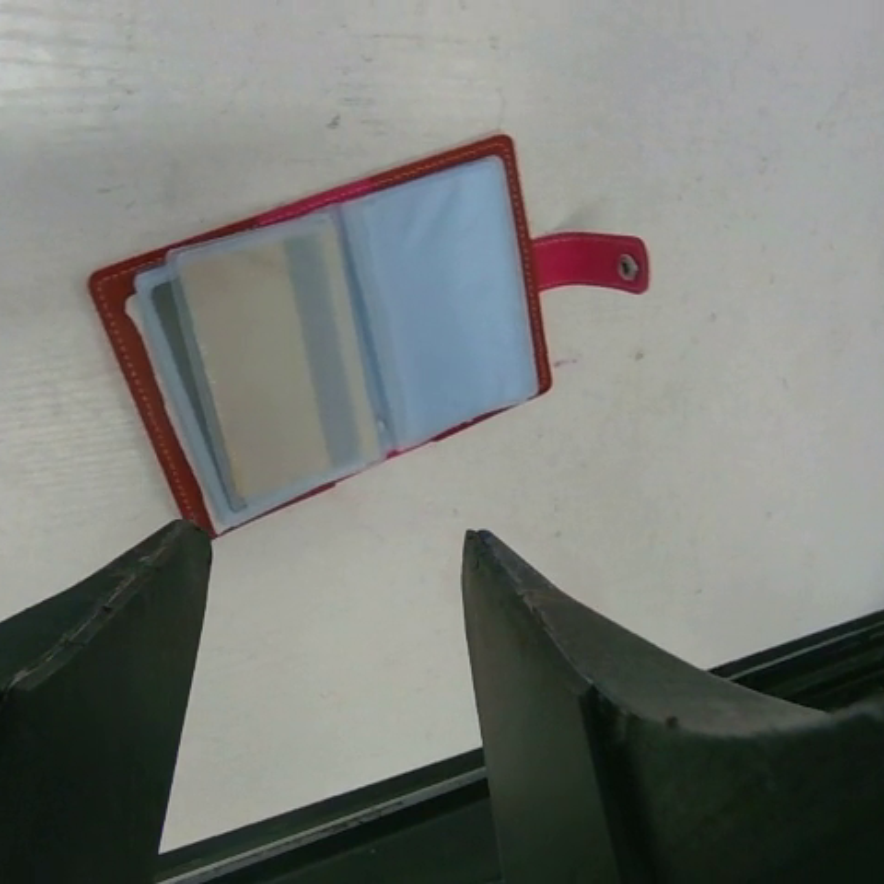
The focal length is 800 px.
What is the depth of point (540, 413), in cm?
34.4
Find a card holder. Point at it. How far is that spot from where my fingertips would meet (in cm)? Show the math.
Where the fingertips would meet: pixel (331, 542), depth ~ 14.9 cm
Card holder: pixel (326, 330), depth ~ 28.4 cm
Ahead = object depth - fingertip depth = 28.4 - 14.9 = 13.5 cm
Right of the fingertips ~ -0.6 cm
Down from the fingertips ~ -6.0 cm
Total distance = sqrt(ahead**2 + right**2 + down**2) = sqrt(13.5**2 + (-0.6)**2 + (-6.0)**2) = 14.8 cm
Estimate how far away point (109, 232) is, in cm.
24.9
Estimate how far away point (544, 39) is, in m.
0.287
